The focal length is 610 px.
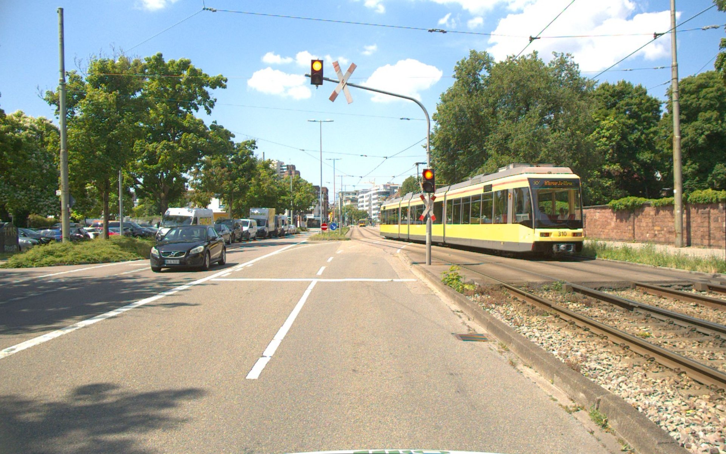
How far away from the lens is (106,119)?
30.8 meters

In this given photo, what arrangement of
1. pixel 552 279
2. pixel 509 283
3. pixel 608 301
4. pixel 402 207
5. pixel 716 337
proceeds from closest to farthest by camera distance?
pixel 716 337, pixel 608 301, pixel 509 283, pixel 552 279, pixel 402 207

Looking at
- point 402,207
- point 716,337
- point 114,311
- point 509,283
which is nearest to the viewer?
point 716,337

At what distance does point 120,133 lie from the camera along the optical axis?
1188 inches

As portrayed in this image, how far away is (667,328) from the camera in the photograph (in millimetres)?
9039

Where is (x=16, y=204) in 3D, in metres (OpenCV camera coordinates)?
(-36.26, -1.87, 62.90)

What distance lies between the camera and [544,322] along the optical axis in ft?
31.4

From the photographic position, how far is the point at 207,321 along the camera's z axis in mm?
9372

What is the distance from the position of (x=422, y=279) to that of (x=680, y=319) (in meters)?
8.01

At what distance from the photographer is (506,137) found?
218 feet

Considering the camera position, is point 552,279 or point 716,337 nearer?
point 716,337

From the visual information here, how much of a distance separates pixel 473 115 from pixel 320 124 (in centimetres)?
1629

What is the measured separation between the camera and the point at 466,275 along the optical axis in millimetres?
15748

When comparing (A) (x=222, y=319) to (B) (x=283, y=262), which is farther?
(B) (x=283, y=262)

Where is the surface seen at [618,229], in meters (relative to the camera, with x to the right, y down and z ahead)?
(13.96, 0.35, 34.22)

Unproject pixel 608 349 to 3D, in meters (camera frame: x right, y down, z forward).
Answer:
(2.86, 1.44, 7.31)

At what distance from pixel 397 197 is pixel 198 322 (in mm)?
42358

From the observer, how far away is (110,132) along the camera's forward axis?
3049 cm

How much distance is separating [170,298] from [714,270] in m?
12.9

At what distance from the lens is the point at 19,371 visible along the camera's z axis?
20.4ft

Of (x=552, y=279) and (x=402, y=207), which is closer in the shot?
(x=552, y=279)

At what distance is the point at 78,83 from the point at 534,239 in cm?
2300

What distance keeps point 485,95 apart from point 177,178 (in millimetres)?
34406
